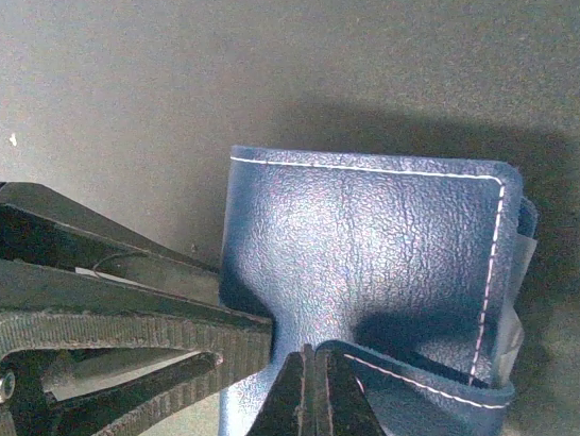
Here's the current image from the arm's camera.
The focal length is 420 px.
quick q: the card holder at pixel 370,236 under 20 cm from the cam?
Yes

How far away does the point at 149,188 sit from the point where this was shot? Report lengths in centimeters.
17.3 cm

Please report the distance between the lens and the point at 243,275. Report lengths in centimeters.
11.9 cm

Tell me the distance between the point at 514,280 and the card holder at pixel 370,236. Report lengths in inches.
1.2 in

